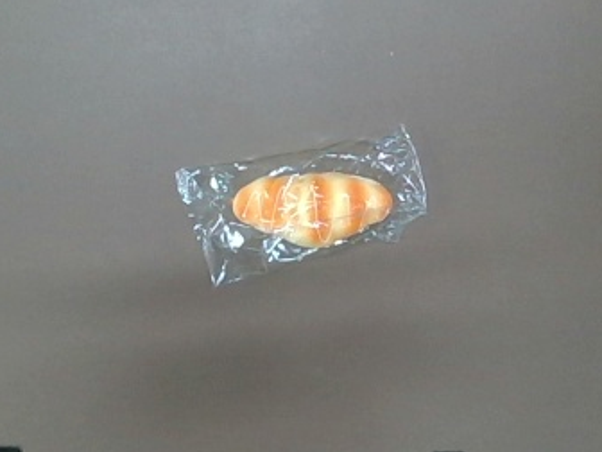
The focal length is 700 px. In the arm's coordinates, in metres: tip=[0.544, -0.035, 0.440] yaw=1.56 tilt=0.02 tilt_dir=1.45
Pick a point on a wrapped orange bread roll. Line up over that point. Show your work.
Wrapped orange bread roll: at (309, 207)
Where the gripper would land: (246, 177)
Offset right in the picture ≈ 0.052 m
Offset up in the picture ≈ -0.023 m
Picture right, in the arm's axes = (cos(yaw), sin(yaw)) = (cos(1.56), sin(1.56)) = (0.011, 1.000)
Picture up, in the arm's axes = (-sin(yaw), cos(yaw)) = (-1.000, 0.011)
Move = offset right × picture right + offset up × picture up = 0.052 × (0.011, 1.000) + (-0.023) × (-1.000, 0.011) = (0.024, 0.052) m
Goal = tip + move = (0.544, -0.035) + (0.024, 0.052) = (0.568, 0.017) m
Length of the move = √(0.024² + 0.052²) = 0.057 m
Lined up to begin with (within 0.02 m)? 0.057 ≥ 0.02, so no
